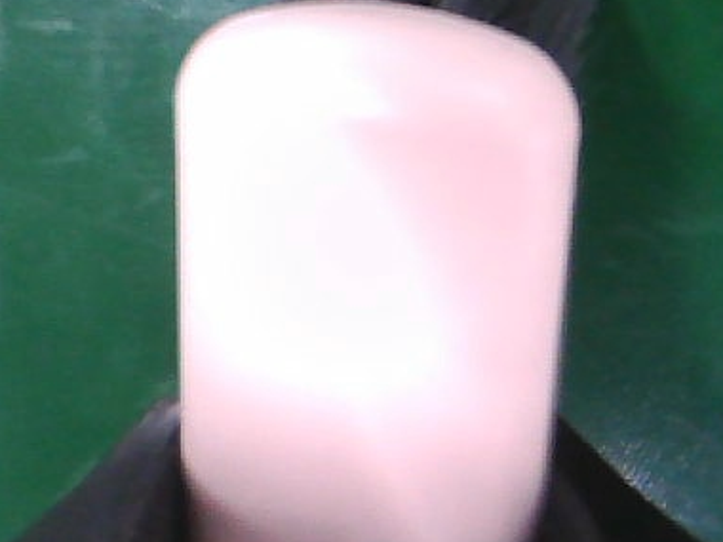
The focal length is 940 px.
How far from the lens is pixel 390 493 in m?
0.10

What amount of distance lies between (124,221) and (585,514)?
0.09 metres

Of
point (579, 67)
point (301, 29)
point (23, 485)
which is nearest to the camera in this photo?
point (301, 29)

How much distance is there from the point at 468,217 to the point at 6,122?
86 millimetres

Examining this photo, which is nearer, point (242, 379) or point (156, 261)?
point (242, 379)

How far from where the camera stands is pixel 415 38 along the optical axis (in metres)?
0.09

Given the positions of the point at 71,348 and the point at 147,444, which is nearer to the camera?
the point at 147,444

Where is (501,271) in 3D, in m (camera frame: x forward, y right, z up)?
(0.094, 0.014, 0.000)

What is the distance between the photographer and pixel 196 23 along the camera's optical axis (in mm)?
135

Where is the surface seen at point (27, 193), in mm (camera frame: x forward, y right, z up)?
(149, -53, 12)

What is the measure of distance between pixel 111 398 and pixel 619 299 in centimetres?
8.6

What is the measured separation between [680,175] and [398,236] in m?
0.06

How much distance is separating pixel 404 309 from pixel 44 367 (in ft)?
0.30

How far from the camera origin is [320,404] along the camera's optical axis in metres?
0.09

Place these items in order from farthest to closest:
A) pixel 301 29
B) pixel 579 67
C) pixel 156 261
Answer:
pixel 156 261
pixel 579 67
pixel 301 29

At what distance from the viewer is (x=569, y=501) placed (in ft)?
0.31

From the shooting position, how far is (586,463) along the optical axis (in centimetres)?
10.4

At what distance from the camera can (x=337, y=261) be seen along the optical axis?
0.09 m

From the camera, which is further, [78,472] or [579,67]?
[78,472]

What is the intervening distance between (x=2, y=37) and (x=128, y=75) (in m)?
0.02

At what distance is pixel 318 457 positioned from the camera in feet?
0.31

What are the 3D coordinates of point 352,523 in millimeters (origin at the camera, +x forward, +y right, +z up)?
(95, -1, -25)

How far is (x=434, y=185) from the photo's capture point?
0.09 m
